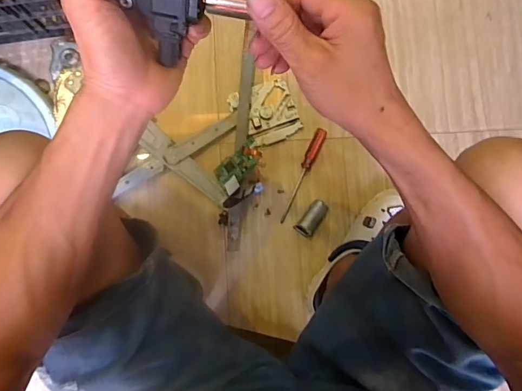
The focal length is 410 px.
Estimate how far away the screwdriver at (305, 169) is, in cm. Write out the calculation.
Edges: (323, 129), (280, 221)
Actual size parallel to the image plane ≈ 19.3 cm
Apparent size = sqrt((323 - 280)^2 + (221 - 129)^2) = 102 px
Depth = focal length * actual size / apparent size = 410 * 19.3 / 102 = 77.6 cm
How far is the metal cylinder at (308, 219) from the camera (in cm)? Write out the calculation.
Edges: (324, 202), (300, 235)
Actual size parallel to the image plane ≈ 7.7 cm
Apparent size = sqrt((324 - 300)^2 + (235 - 202)^2) = 41 px
Depth = focal length * actual size / apparent size = 410 * 7.7 / 41 = 77.0 cm
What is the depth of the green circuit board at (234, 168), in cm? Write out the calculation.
Edges: (217, 182), (260, 153)
Actual size parallel to the image plane ≈ 9.7 cm
Apparent size = sqrt((260 - 217)^2 + (182 - 153)^2) = 52 px
Depth = focal length * actual size / apparent size = 410 * 9.7 / 52 = 76.5 cm
